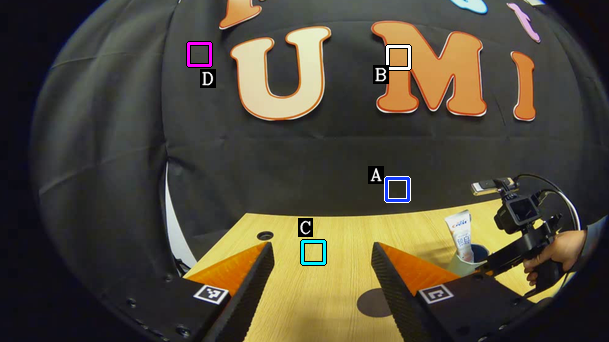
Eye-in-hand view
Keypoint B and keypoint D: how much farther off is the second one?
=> 115 millimeters
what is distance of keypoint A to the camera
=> 614 millimeters
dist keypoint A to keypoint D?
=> 914 millimeters
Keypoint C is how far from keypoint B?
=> 696 millimeters
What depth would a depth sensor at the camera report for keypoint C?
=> 546 millimeters
